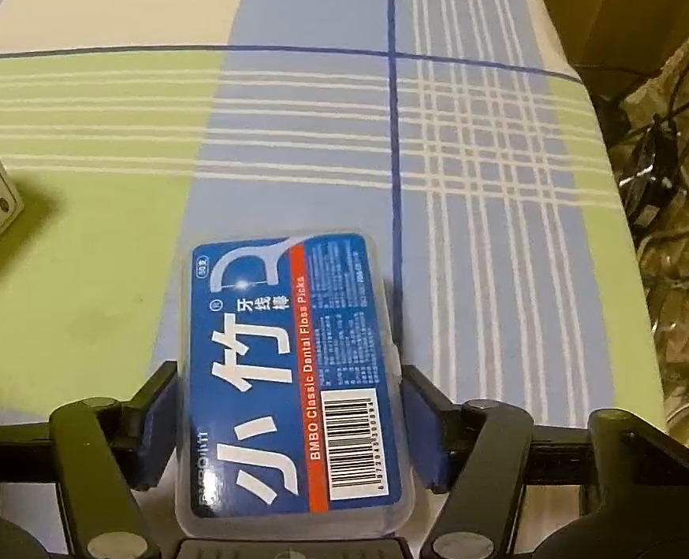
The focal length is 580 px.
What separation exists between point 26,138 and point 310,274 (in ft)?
0.526

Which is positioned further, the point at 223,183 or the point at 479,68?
the point at 479,68

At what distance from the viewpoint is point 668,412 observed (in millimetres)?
338

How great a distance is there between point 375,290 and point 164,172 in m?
0.113

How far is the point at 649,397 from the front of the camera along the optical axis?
0.178m

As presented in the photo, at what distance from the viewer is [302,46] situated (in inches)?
10.01

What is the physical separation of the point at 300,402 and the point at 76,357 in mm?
92

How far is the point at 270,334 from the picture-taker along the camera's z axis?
133mm

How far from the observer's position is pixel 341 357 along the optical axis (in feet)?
0.431

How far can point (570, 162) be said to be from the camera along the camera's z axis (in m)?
0.229

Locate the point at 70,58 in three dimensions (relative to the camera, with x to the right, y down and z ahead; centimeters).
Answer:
(-13.0, -10.5, 24.7)

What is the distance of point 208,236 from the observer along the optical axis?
20.2 centimetres

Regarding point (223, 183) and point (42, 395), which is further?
point (223, 183)

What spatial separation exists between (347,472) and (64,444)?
0.059 meters

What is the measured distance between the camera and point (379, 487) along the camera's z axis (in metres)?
0.117

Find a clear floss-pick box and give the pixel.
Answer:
(291, 368)

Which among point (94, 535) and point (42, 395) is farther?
point (42, 395)

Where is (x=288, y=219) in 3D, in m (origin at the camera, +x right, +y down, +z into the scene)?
(-0.020, -0.021, 0.207)
